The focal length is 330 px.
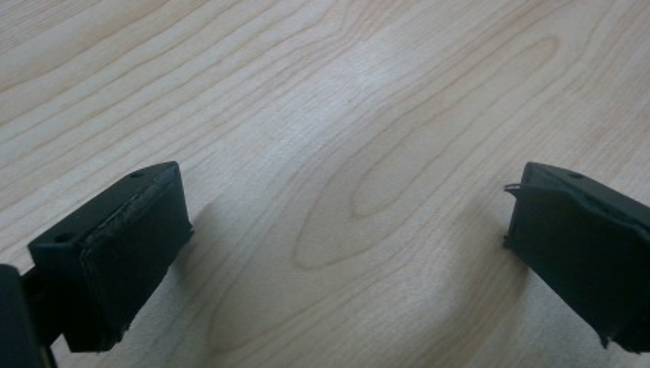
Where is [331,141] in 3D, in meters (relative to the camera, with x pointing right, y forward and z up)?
(0.002, 0.107, 0.014)

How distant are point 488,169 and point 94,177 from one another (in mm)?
123

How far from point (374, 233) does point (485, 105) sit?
0.060 meters

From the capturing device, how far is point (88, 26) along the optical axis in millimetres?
126

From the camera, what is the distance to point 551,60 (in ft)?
0.395

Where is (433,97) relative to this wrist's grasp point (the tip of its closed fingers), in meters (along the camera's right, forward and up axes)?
(0.027, 0.002, 0.032)

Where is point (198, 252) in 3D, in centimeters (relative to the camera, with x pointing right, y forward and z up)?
(-3.6, 9.4, -1.9)

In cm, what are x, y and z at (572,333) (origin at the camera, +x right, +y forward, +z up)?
(6.4, 8.6, -3.9)

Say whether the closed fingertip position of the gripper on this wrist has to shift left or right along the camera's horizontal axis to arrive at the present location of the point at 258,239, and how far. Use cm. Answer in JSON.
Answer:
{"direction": "left", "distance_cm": 2.9}

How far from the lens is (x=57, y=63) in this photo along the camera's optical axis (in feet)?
0.391

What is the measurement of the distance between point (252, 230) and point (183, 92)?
0.184 ft

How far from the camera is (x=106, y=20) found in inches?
5.00

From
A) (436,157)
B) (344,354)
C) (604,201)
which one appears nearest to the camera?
(604,201)

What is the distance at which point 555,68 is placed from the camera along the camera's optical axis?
119mm

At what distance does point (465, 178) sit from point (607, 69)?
0.073m

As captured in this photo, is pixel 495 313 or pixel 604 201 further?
pixel 495 313

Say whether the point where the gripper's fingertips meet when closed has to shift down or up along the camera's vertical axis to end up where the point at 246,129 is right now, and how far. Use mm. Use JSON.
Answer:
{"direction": "up", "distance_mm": 20}

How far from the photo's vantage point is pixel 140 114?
11.1 centimetres

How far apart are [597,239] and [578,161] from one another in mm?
54

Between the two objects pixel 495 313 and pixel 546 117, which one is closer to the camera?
pixel 495 313

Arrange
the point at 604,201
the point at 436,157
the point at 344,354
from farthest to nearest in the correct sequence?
the point at 436,157 > the point at 344,354 > the point at 604,201

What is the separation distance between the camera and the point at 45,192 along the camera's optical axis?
0.330ft

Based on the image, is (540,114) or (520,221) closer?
(520,221)

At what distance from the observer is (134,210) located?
6.5 centimetres

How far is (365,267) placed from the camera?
92 millimetres

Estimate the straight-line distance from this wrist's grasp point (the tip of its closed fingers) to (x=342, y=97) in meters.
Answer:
0.032

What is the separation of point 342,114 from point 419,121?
0.084ft
